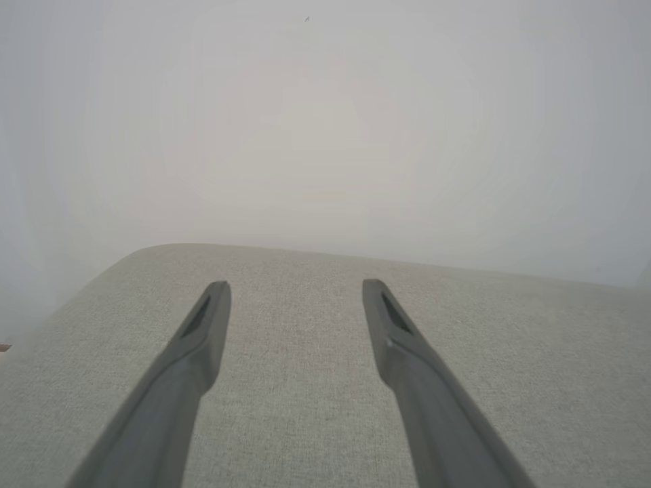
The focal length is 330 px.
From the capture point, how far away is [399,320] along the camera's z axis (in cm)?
8.9

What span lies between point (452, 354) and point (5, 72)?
83.0cm

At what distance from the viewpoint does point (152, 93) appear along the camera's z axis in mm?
566

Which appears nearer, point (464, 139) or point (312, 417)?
point (312, 417)

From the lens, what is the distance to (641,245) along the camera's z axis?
712mm

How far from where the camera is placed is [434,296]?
1.242ft

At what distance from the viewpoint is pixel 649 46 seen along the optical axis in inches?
21.09

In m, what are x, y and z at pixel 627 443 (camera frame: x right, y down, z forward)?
(0.214, 0.142, 0.245)

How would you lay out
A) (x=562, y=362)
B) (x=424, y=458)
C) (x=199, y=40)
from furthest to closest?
(x=199, y=40), (x=562, y=362), (x=424, y=458)

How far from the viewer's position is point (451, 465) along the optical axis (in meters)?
0.06

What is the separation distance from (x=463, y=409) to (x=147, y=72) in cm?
67.3

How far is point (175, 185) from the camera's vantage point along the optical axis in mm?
644

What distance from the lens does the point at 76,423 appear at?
0.23 m

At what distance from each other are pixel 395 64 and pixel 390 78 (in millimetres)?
21

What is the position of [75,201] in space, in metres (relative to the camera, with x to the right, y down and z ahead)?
(-0.524, -0.088, 0.658)

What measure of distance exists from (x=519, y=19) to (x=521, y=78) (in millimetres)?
92

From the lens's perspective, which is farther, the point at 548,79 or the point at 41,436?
the point at 548,79

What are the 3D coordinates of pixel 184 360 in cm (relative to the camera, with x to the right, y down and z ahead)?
(-3.3, 2.7, 7.5)

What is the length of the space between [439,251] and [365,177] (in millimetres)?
226

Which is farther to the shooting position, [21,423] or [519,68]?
[519,68]

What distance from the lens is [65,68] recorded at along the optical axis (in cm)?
53.6

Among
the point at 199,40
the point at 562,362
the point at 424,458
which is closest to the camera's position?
the point at 424,458

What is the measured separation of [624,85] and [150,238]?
924mm
